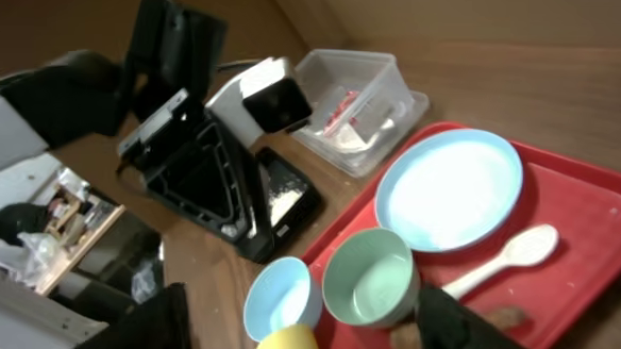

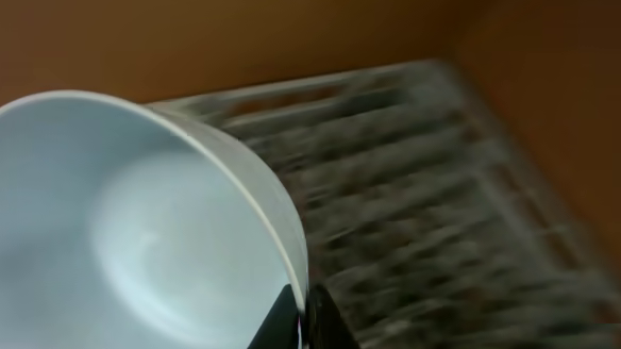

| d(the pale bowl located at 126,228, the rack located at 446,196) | 0.411 m |
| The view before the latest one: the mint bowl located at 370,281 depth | 0.433 m |
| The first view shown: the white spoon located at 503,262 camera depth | 0.346 m |
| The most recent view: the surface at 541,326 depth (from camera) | 0.399 m |
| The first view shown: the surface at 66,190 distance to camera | 1.797 m |
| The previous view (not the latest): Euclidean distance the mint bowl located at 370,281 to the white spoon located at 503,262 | 0.153 m |
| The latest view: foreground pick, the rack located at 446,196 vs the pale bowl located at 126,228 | the pale bowl |
